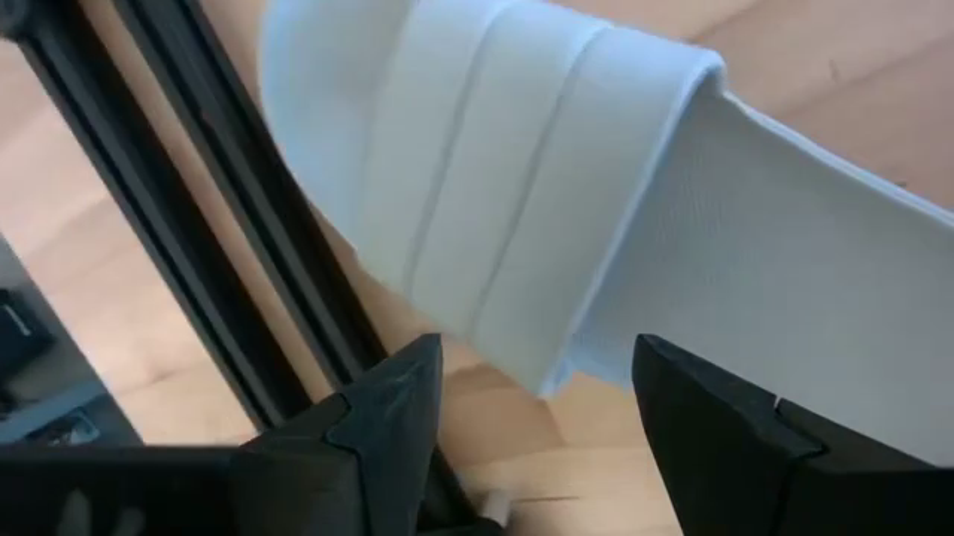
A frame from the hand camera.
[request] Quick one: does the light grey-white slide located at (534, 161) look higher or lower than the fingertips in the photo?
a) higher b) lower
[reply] a
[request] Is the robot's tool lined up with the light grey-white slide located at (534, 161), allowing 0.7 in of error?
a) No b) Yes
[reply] a
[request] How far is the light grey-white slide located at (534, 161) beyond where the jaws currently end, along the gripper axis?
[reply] 24 mm
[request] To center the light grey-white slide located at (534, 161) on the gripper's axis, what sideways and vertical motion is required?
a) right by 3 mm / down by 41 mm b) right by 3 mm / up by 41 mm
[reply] b
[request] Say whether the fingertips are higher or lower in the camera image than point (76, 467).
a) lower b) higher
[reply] b
